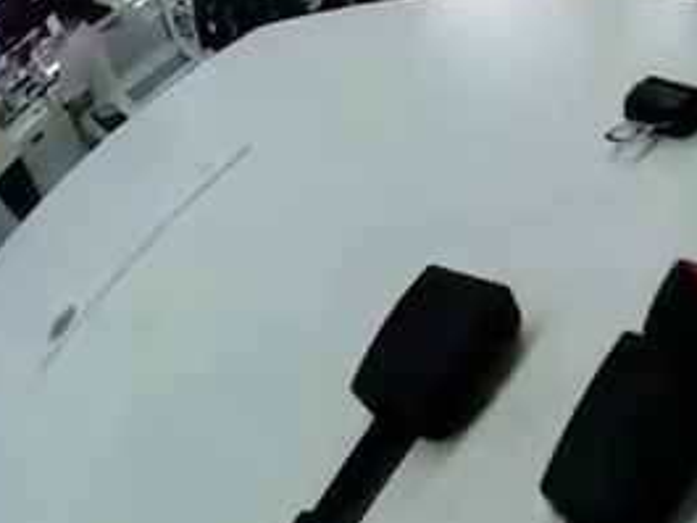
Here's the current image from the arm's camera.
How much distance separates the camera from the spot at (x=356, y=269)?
Looks like 34.4 cm.
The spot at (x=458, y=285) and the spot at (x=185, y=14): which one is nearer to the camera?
That's the spot at (x=458, y=285).
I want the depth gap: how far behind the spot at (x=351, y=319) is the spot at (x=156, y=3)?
I'd say 226.5 cm.
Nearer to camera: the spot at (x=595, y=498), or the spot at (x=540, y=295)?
It's the spot at (x=595, y=498).
